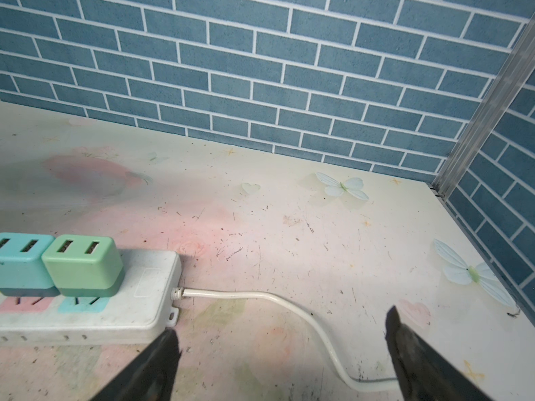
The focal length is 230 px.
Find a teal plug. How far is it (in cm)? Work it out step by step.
Position in the image: (29, 276)
Edge pixels: (16, 233), (16, 296)
Size in pixels = 296 - 233 = 63 px
True size ≈ 4.8 cm
Distance = focal length × true size / size in pixels = 230 × 4.8 / 63 = 17.5 cm
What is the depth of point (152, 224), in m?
0.313
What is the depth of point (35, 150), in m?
0.403
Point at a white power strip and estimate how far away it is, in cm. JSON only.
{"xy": [128, 318], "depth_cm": 18.6}
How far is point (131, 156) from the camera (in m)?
0.433
